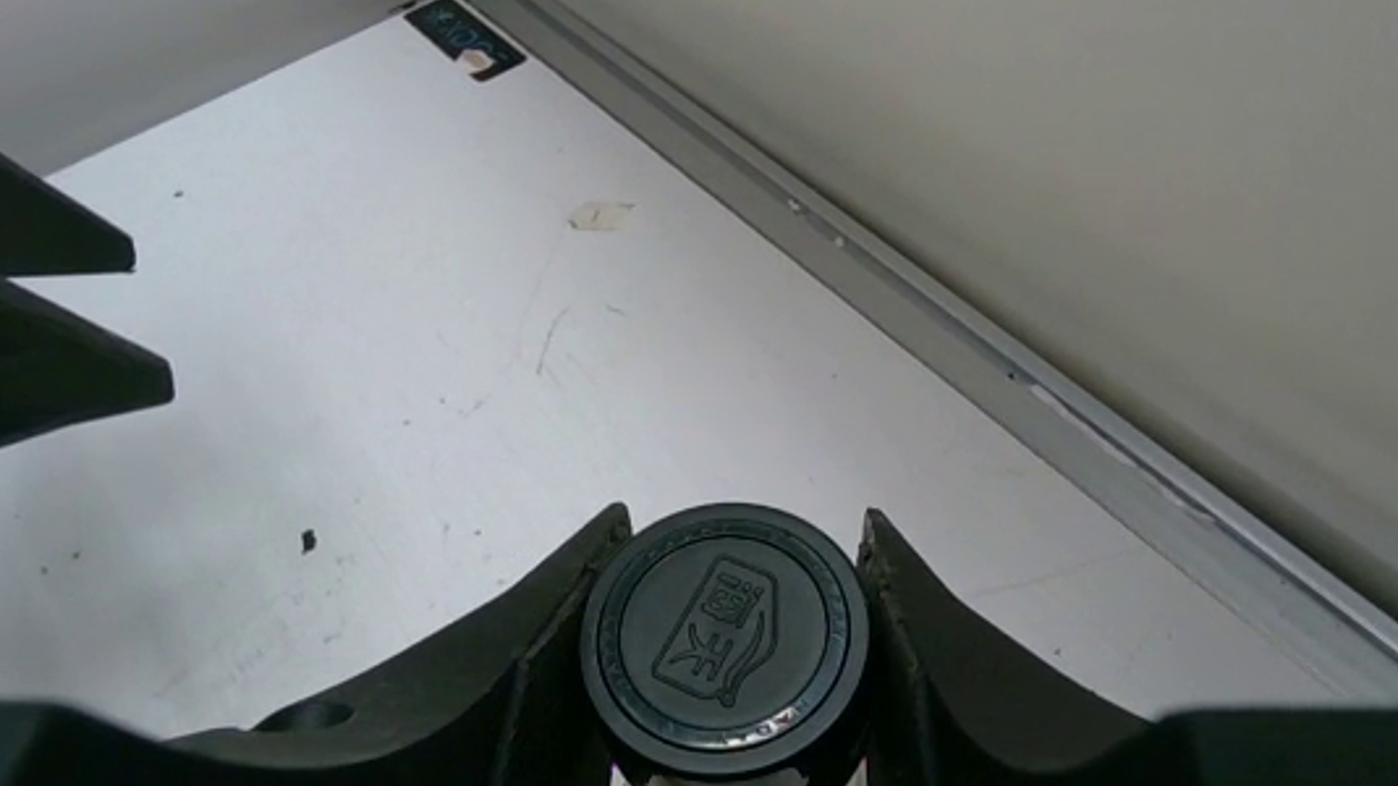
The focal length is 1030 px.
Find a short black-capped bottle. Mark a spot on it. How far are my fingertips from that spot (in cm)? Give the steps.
Where the fingertips would meet: pixel (745, 533), depth ~ 14.9 cm
Short black-capped bottle: pixel (726, 627), depth ~ 10.7 cm
Forward = object depth - fingertip depth = 10.7 - 14.9 = -4.2 cm
Right of the fingertips ~ 0.0 cm
Down from the fingertips ~ 0.5 cm
Total distance = sqrt(forward**2 + right**2 + down**2) = sqrt((-4.2)**2 + 0.0**2 + 0.5**2) = 4.2 cm
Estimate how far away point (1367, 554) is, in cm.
37.8
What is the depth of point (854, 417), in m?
0.44
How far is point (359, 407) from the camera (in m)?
0.46
